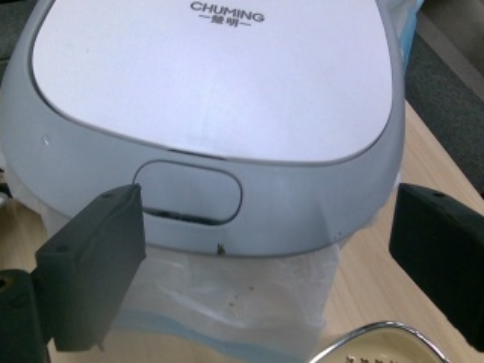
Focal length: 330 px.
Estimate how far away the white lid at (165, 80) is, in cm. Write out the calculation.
Actual size ≈ 16.2 cm
Edge pixels: (37, 80), (390, 80)
Apparent size = 390 − 37 = 353 px
Distance = focal length × actual size / apparent size = 330 × 16.2 / 353 = 15.1 cm
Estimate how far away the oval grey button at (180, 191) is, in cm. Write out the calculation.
Actual size ≈ 3.8 cm
Edge pixels: (141, 185), (240, 202)
Apparent size = √((240 − 141)² + (202 − 185)²) = 100 px
Distance = focal length × actual size / apparent size = 330 × 3.8 / 100 = 12.5 cm
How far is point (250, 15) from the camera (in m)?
0.162
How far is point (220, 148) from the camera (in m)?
0.132
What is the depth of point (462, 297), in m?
0.073
